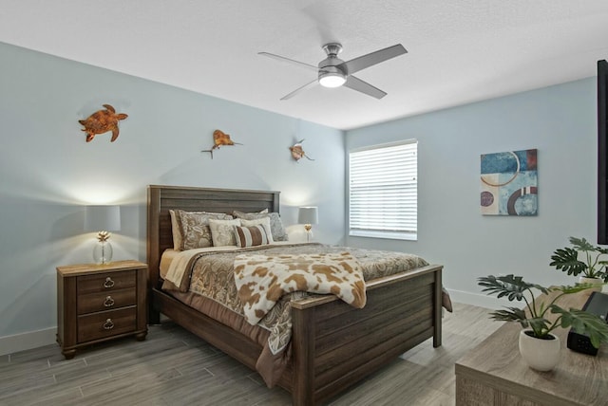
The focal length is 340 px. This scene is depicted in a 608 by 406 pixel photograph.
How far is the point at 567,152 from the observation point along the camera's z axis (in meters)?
3.60

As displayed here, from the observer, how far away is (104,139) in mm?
3352

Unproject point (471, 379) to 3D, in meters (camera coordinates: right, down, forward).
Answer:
(0.54, 0.57, 1.10)

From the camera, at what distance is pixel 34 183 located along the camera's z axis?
9.79 feet

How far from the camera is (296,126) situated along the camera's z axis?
16.7 feet

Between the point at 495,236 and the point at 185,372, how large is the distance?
3.65 metres

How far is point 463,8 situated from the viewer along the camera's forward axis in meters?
2.26

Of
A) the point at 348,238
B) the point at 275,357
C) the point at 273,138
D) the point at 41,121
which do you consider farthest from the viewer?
the point at 348,238

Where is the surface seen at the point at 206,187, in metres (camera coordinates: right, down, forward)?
(-1.17, -0.19, 4.05)

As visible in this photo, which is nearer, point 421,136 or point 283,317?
point 283,317

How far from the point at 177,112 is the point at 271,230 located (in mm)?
1738

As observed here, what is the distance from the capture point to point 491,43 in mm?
2730

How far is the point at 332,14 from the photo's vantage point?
234 centimetres

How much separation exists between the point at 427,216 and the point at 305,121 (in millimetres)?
2279

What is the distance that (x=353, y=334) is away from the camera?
226cm

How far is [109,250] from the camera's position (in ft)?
10.5

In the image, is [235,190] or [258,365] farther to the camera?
[235,190]

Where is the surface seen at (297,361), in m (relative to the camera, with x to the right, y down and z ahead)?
(-0.04, 0.91, 1.93)

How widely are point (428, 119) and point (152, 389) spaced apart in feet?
14.5

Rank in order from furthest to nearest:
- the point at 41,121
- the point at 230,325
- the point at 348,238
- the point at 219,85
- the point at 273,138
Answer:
the point at 348,238 > the point at 273,138 > the point at 219,85 > the point at 41,121 > the point at 230,325

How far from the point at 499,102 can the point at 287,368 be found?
3.87 metres

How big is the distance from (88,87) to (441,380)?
3963 mm

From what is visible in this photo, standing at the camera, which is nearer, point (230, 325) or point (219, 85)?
point (230, 325)
